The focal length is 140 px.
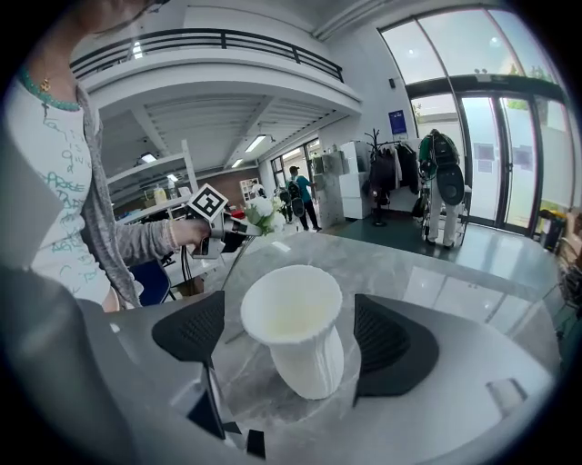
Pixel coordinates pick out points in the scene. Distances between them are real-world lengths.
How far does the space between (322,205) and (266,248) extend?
10.520ft

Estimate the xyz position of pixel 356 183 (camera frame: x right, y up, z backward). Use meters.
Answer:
(1.396, 0.904, -2.552)

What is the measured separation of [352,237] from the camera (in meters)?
2.179

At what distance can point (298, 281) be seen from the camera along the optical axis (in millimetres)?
111

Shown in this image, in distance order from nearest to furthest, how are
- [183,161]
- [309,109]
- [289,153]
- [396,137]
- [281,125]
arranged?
[183,161] → [396,137] → [309,109] → [281,125] → [289,153]

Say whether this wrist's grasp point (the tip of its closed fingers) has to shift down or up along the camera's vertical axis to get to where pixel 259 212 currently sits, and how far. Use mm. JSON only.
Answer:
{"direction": "up", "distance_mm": 97}

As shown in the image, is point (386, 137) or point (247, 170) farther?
point (247, 170)

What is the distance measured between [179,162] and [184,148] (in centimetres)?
24.8

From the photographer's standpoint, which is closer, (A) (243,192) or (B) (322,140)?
(B) (322,140)

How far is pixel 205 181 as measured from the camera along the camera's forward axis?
481.6 centimetres

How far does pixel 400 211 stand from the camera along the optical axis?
232.7 cm

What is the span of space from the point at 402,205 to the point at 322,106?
2.719m

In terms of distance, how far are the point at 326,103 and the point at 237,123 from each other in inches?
74.95

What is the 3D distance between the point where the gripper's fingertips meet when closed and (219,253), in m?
0.243

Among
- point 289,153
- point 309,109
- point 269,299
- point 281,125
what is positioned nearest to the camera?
point 269,299

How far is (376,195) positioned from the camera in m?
2.072

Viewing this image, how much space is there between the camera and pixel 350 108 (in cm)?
207.9

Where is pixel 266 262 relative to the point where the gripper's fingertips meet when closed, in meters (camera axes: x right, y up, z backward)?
(-0.088, -0.098, -0.496)

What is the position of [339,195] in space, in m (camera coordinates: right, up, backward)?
(1.230, 0.781, -3.123)

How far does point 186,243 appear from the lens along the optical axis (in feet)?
0.855

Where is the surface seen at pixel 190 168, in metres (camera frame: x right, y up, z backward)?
(-0.950, 0.584, -1.114)

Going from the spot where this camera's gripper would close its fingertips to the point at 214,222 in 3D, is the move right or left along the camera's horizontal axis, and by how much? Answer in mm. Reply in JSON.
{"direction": "left", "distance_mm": 150}

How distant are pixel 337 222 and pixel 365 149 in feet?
5.943

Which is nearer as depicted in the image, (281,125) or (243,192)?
(281,125)

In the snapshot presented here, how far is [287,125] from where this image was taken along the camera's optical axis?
325.3 centimetres

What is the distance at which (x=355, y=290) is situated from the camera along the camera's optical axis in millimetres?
350

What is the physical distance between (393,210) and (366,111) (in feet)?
7.224
